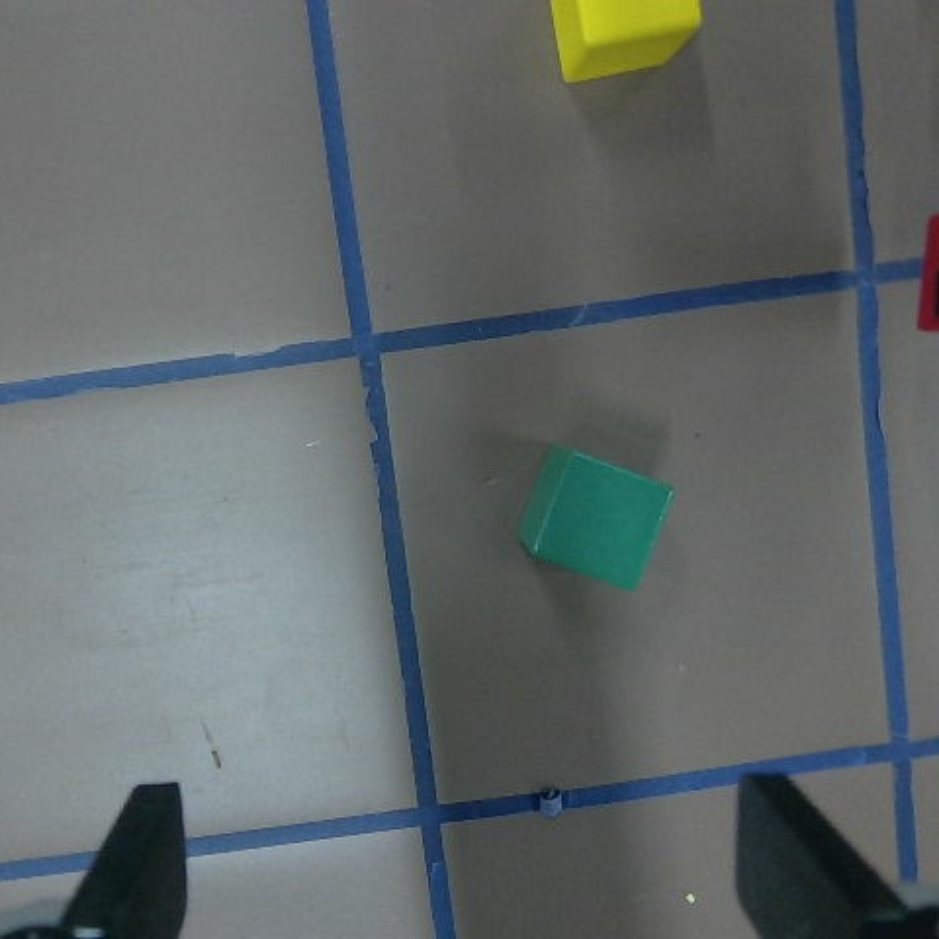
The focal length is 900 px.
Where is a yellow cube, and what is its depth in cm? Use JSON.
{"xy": [605, 38], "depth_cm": 37.6}
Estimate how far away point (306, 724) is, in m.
0.46
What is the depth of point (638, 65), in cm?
41.3
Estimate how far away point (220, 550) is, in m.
0.45
